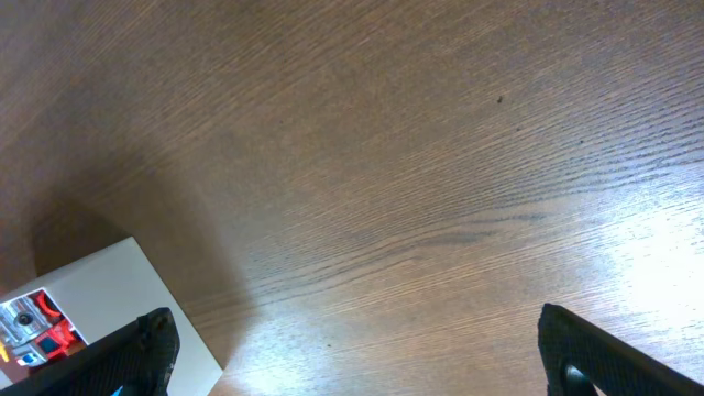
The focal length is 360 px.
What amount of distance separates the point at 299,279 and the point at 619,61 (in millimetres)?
292

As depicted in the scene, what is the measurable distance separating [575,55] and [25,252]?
0.60 meters

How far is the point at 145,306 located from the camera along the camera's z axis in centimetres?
35.0

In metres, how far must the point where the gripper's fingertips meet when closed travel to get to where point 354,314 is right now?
0.25

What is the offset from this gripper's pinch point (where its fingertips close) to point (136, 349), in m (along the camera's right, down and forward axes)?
(-0.046, -0.001, -0.017)

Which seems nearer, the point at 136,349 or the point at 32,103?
the point at 136,349

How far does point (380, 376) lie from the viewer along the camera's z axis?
0.35 meters

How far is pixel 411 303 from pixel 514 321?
85 millimetres

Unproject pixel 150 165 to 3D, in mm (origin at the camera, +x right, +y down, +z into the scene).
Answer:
(-187, -29, 334)

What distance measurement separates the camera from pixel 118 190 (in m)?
0.35

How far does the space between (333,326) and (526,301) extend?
17.3 cm

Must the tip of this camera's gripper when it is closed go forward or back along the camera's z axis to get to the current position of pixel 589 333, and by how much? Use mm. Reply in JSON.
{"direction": "back", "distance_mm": 19}

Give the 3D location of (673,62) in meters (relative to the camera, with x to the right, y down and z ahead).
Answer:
(0.190, -0.079, 0.207)

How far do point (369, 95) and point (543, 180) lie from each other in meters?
0.14

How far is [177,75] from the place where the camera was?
29.3 cm

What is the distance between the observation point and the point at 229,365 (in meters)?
0.41

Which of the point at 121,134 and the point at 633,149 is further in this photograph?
the point at 121,134

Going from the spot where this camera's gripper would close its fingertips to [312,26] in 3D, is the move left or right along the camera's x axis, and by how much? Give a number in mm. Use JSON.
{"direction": "left", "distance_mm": 25}

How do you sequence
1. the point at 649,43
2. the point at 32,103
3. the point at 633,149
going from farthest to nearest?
the point at 32,103
the point at 633,149
the point at 649,43

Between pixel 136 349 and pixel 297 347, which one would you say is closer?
pixel 136 349

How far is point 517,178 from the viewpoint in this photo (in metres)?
0.25

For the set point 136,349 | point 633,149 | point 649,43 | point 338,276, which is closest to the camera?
point 136,349

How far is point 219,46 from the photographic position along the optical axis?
275mm

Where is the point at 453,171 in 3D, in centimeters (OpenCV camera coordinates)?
(7.7, -1.9, 26.3)

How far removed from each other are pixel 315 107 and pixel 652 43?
215mm

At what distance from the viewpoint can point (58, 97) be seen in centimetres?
33.3

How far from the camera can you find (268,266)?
0.34 metres
